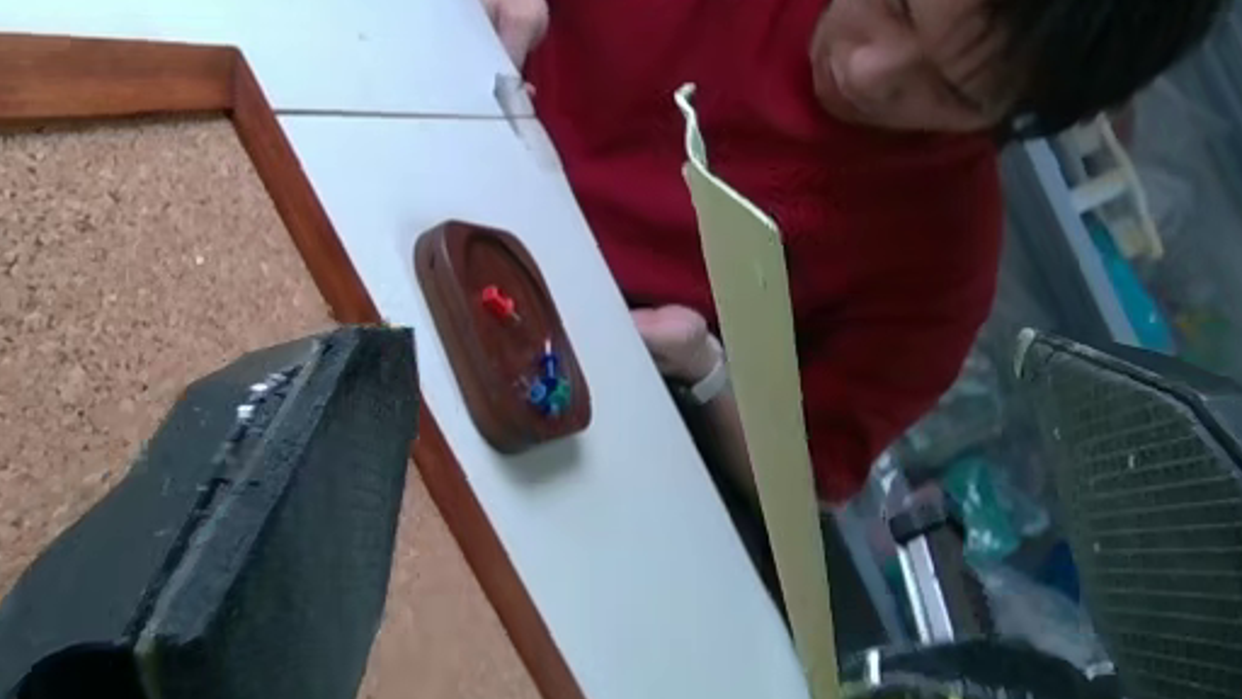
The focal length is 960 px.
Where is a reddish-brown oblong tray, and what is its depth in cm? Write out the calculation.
Pixel: (498, 331)
Edges: (457, 221), (545, 442)
Apparent size = √((545 - 457)² + (442 - 221)²) = 238 px
Actual size ≈ 9.4 cm
Distance from the camera = focal length · actual size / apparent size = 960 · 9.4 / 238 = 37.9 cm
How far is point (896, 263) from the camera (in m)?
0.80
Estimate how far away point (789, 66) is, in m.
0.77
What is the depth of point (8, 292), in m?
0.17
